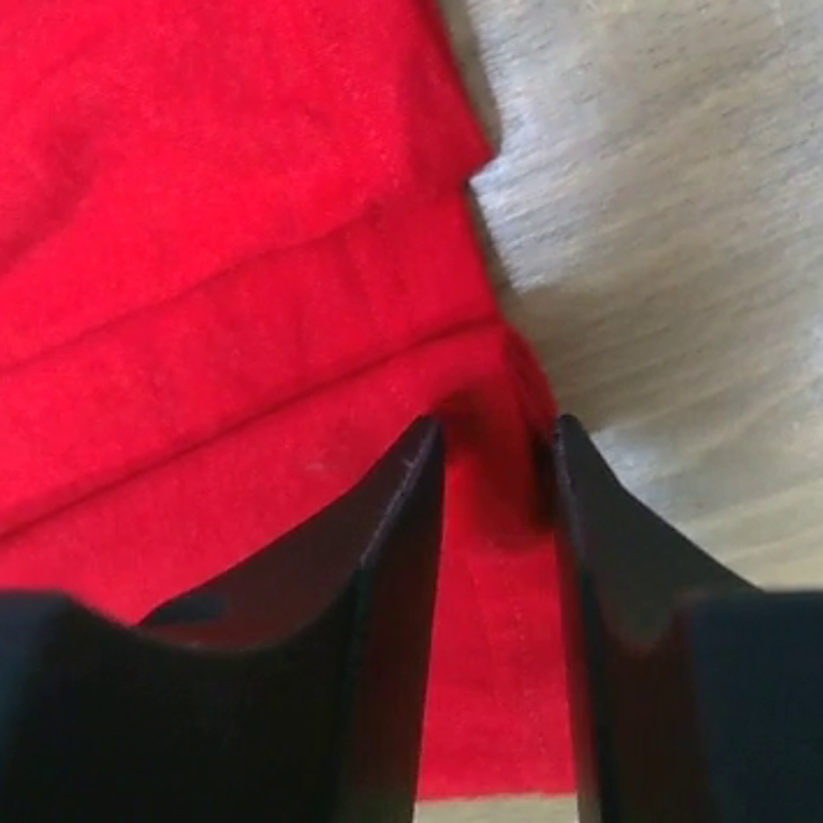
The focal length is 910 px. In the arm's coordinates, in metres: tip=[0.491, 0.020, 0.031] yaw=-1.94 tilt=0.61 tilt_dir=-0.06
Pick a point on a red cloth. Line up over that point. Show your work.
Red cloth: at (86, 172)
Spot straight below the gripper: (502, 420)
Error right in the picture ≈ -0.074 m
Error up in the picture ≈ 0.041 m
Picture right, in the arm's axes = (cos(yaw), sin(yaw)) = (cos(-1.94), sin(-1.94)) = (-0.361, -0.933)
Picture up, in the arm's axes = (-sin(yaw), cos(yaw)) = (0.933, -0.361)
Move = error right * picture right + error up * picture up = -0.074 * (-0.361, -0.933) + 0.041 * (0.933, -0.361) = (0.065, 0.054) m
New position = tip + move = (0.491, 0.020) + (0.065, 0.054) = (0.556, 0.074) m
Distance to move = sqrt(0.065^2 + 0.054^2) = 0.085 m
Lined up before the move (within 0.02 m)? 0.085 >= 0.02, so no
